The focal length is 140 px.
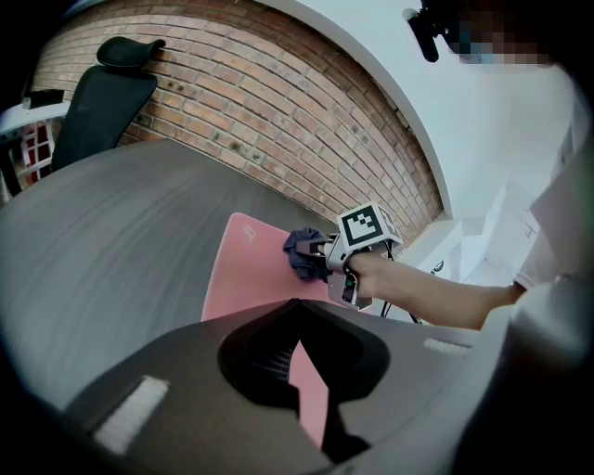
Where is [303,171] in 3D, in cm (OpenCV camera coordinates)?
(2.3, -28.6, 60.6)

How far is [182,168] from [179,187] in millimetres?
118

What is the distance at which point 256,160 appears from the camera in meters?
0.54

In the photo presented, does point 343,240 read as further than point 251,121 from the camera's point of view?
No

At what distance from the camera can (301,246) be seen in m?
0.29

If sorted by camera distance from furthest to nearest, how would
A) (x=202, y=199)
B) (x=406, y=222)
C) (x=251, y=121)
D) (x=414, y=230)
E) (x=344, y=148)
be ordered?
(x=414, y=230) → (x=406, y=222) → (x=344, y=148) → (x=251, y=121) → (x=202, y=199)

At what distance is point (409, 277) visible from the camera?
0.15 metres

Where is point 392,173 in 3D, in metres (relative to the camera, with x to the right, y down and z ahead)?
(0.531, -0.340, 0.675)

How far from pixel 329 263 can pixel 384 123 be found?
2.448 feet

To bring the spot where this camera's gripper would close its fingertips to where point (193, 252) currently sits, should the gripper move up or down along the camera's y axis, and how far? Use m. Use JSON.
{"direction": "up", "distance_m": 0.023}

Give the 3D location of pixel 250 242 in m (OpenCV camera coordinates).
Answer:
(-0.102, 0.019, 0.282)

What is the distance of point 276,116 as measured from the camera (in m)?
0.45

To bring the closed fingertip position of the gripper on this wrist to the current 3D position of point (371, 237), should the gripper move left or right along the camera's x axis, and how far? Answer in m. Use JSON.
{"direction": "right", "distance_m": 0.091}

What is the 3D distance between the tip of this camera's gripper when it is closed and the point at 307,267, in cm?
17.7

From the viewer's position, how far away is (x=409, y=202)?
32.23 inches

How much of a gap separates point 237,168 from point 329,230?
51.6 cm

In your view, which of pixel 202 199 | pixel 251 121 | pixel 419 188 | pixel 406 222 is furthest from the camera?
pixel 406 222

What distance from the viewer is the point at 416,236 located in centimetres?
106.1

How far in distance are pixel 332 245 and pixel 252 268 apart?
0.14 metres

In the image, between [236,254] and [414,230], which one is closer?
[236,254]

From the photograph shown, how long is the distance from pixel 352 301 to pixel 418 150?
94.7cm

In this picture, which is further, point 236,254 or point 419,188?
point 419,188

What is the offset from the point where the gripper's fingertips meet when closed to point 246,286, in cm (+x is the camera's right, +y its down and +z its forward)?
(-9.0, 3.0, 9.4)

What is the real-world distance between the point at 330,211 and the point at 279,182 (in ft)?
1.05

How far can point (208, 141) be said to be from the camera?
0.45 metres

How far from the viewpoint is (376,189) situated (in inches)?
28.46

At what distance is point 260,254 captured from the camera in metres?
0.28
